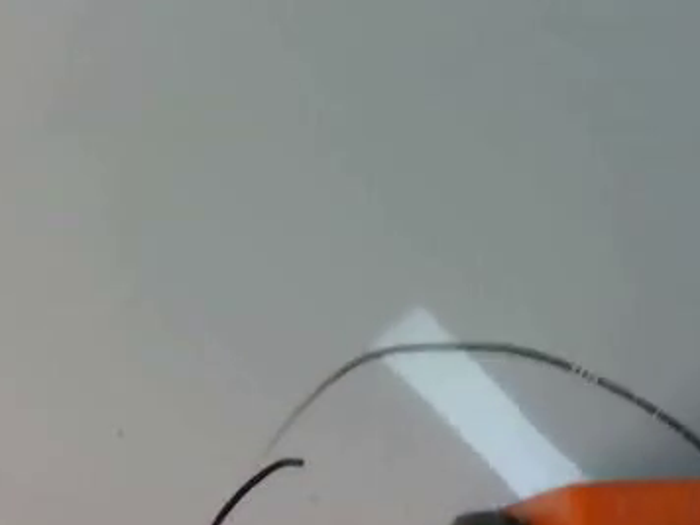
(1) depth of point (x=69, y=48)
In millimeters, please. Leave out the unit.
Solution: 248
(2) Could you estimate how far point (x=280, y=148) is from the camera in millimeters? Leave out the unit.
Solution: 248
(3) Judge whether point (x=115, y=63) lies more than 600mm away from the camera. (yes/no)
Solution: no
(4) distance from camera to point (x=541, y=205) in millimeters? Leave out the unit.
Solution: 252
(5) how far away is point (x=327, y=492) from the camera in this shot
In millimeters, please. Leave out the unit.
Solution: 228
(6) Estimate the distance from the camera to point (x=347, y=364). In millimeters, please. Leave out the unit.
Solution: 236
(7) is point (x=437, y=364) further away than 530mm from cam
(yes/no)
Solution: no
